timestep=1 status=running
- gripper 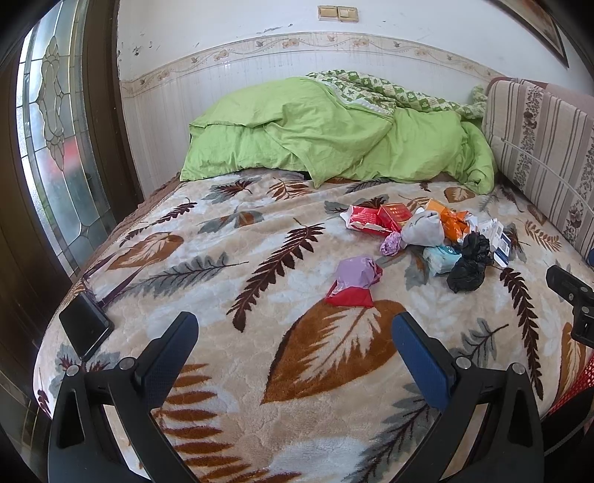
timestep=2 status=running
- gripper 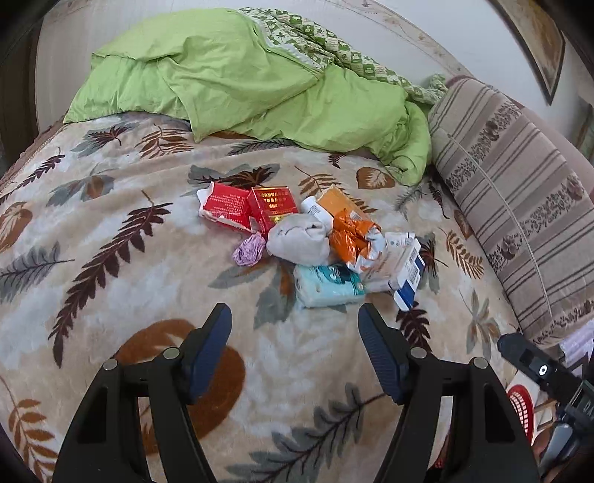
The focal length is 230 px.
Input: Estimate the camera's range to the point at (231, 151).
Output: approximately 0.400 m
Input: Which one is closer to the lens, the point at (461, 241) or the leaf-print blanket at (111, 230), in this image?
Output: the leaf-print blanket at (111, 230)
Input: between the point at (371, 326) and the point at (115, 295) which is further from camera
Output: the point at (115, 295)
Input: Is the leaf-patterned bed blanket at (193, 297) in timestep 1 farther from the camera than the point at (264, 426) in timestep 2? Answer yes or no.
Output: yes
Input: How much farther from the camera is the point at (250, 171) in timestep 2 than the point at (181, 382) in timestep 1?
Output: 0.192 m
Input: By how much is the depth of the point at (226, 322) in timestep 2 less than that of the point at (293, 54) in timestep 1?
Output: 0.573 m
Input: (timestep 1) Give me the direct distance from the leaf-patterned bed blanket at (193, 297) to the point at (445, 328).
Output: approximately 0.303 m
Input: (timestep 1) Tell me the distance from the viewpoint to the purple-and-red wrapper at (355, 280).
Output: approximately 0.245 m
